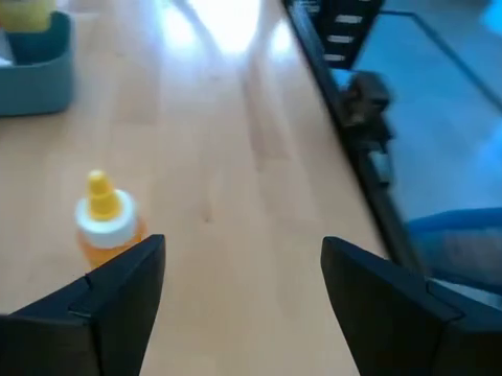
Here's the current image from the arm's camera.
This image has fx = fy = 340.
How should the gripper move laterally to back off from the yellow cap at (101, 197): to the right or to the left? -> Right
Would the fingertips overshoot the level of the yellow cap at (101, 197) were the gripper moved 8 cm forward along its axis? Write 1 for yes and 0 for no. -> 1
